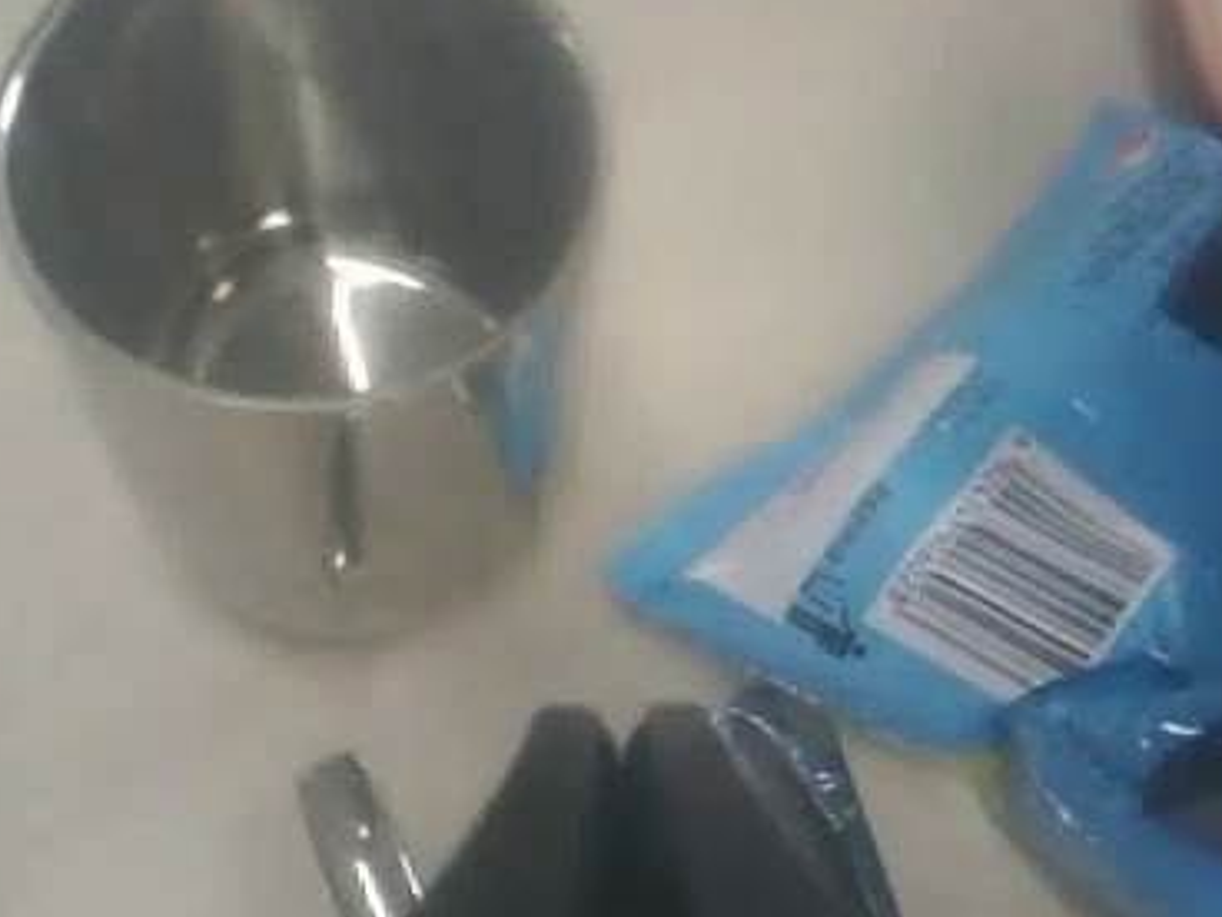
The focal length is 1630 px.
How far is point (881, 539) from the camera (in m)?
0.220
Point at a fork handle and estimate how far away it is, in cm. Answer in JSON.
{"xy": [785, 745], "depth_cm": 22.8}
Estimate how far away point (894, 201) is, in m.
0.279
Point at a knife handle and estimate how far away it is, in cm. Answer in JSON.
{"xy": [347, 845], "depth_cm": 21.8}
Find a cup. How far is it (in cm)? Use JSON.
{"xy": [307, 264], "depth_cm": 23.7}
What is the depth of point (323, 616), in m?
0.223
